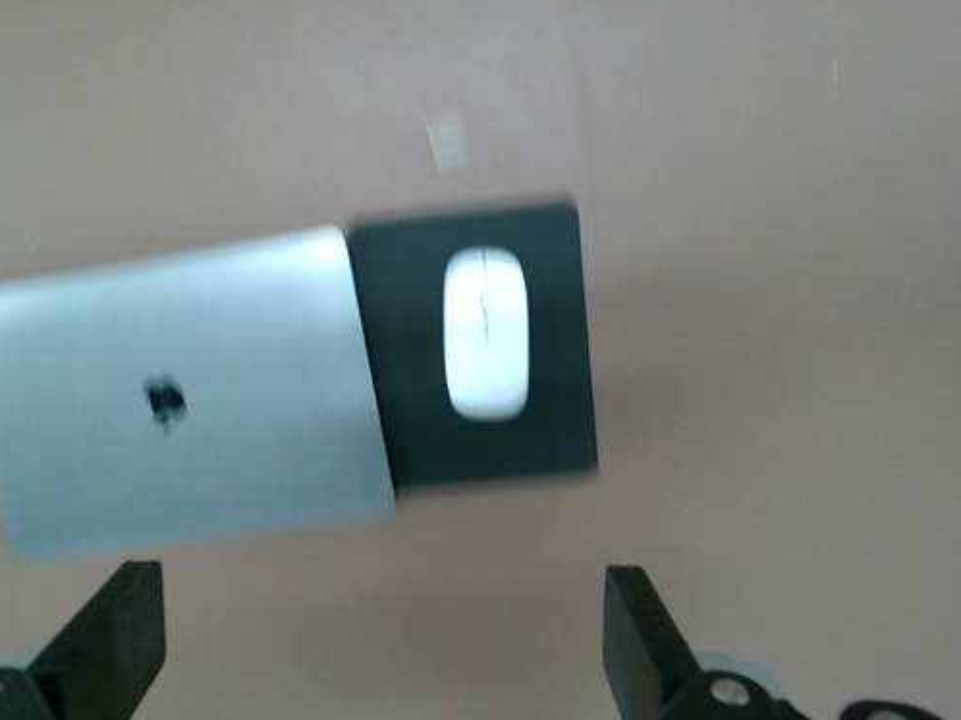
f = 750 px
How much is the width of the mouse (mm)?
about 59 millimeters

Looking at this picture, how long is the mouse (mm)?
about 128 millimeters

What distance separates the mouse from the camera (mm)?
about 529 millimeters

